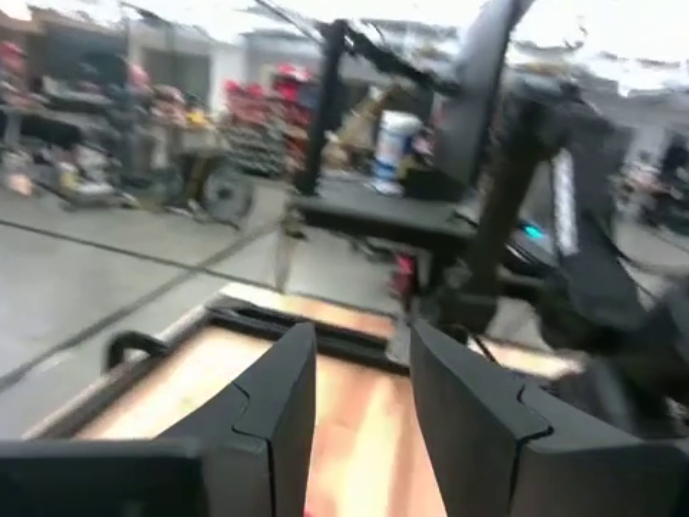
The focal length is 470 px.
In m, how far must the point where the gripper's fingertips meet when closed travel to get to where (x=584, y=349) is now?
0.332

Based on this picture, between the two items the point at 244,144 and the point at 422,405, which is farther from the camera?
the point at 244,144

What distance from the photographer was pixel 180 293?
2772mm

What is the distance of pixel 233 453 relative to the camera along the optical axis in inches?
1.66

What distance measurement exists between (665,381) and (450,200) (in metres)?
1.003

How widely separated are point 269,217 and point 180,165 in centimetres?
99.3

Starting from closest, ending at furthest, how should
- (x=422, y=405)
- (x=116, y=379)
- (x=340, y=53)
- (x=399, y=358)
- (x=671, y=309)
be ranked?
(x=422, y=405) < (x=671, y=309) < (x=116, y=379) < (x=399, y=358) < (x=340, y=53)

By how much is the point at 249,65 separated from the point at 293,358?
5.135 meters

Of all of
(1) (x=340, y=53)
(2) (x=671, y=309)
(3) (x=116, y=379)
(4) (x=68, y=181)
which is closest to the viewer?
(2) (x=671, y=309)

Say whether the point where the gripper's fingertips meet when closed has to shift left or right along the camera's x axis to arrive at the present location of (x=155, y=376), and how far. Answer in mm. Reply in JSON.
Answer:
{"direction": "left", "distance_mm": 243}

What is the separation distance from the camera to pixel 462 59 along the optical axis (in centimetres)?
117.6

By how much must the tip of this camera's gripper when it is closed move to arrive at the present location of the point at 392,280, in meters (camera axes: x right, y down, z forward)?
(0.350, 0.148, 3.404)

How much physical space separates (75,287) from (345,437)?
261.6 centimetres

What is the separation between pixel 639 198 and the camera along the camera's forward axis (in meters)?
4.865

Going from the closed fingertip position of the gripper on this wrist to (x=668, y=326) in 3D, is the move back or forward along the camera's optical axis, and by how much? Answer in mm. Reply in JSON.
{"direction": "forward", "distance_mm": 194}

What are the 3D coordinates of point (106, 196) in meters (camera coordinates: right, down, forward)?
(-2.177, -0.571, 4.144)

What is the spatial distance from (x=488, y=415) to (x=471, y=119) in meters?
1.061

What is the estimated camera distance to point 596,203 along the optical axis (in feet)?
1.376

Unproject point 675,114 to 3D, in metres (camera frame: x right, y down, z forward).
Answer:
(3.153, -1.377, 4.563)

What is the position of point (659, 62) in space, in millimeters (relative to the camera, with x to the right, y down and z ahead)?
(2814, -1753, 4275)

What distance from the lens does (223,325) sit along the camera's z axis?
2.378ft

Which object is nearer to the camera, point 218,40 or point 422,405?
point 422,405

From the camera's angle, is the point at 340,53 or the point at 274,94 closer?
the point at 340,53

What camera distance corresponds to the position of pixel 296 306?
32.39 inches

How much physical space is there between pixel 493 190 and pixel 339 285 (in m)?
2.695

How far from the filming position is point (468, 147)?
1.037 metres

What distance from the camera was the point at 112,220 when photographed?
388.6cm
